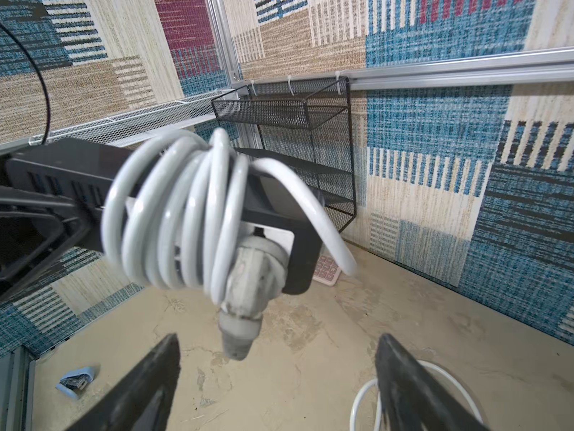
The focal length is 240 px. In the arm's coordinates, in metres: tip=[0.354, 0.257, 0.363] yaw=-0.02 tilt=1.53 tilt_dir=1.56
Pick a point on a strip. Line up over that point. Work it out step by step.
Strip: at (57, 171)
Going straight down, the gripper lands: below the picture
Gap right in the picture: about -0.106 m
Gap up in the picture: about 0.060 m
Picture right, in the arm's axes = (cos(yaw), sin(yaw)) = (cos(-0.02), sin(-0.02)) = (1.000, -0.020)
Picture up, in the arm's axes = (-sin(yaw), cos(yaw)) = (0.020, 1.000)
Move = gap right * picture right + gap up * picture up = -0.106 * (1.000, -0.020) + 0.060 * (0.020, 1.000) = (-0.105, 0.062) m
Goal = tip + move = (0.354, 0.257) + (-0.105, 0.062) = (0.249, 0.319) m
Length of the move = sqrt((-0.105)^2 + 0.062^2) = 0.122 m
Lined up before moving (within 0.02 m)? 0.122 >= 0.02, so no
